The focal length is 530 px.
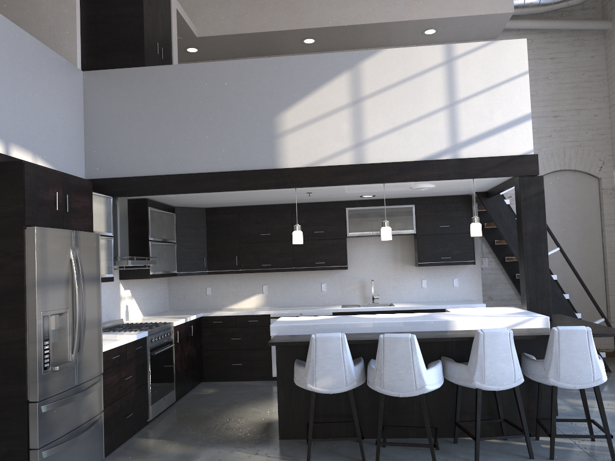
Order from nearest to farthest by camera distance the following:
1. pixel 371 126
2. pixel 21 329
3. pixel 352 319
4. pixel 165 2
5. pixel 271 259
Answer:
pixel 21 329 → pixel 352 319 → pixel 371 126 → pixel 165 2 → pixel 271 259

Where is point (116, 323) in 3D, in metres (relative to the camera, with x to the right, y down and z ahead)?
(-2.03, 0.91, 5.66)

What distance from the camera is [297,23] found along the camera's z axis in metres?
7.14

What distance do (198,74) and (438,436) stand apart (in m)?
4.00

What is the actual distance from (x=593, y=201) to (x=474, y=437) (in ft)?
16.7

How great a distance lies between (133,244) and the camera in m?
6.02

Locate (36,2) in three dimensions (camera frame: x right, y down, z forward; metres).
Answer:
(-2.76, -2.41, 5.43)

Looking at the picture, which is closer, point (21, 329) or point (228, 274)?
point (21, 329)

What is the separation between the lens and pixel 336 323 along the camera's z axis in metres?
4.47

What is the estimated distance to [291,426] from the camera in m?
4.46

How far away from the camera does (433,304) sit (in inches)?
265

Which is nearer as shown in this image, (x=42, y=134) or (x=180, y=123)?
(x=42, y=134)

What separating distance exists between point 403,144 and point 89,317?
3.14 metres

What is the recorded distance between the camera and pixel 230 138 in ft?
17.1

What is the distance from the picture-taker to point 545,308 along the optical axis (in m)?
4.87

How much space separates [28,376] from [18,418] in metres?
0.26

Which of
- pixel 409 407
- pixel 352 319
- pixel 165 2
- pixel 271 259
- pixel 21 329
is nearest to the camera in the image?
pixel 21 329

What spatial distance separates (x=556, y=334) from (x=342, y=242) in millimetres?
3563

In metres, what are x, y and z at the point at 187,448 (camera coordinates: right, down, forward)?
(-0.98, 1.71, 4.34)

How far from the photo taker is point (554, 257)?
24.9 feet

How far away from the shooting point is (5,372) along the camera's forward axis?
3.30 metres

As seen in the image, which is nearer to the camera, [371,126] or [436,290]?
[371,126]

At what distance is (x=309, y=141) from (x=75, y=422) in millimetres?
3100
